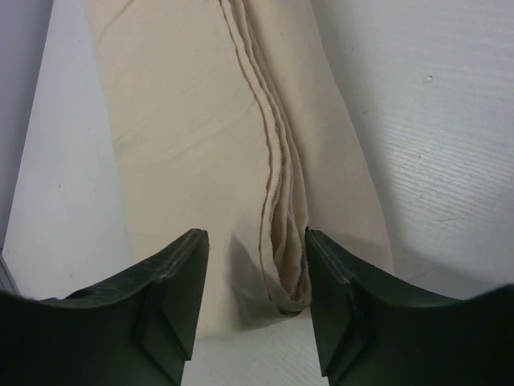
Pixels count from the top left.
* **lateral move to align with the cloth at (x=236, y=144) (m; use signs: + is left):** 0.009
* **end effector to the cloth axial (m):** 0.072
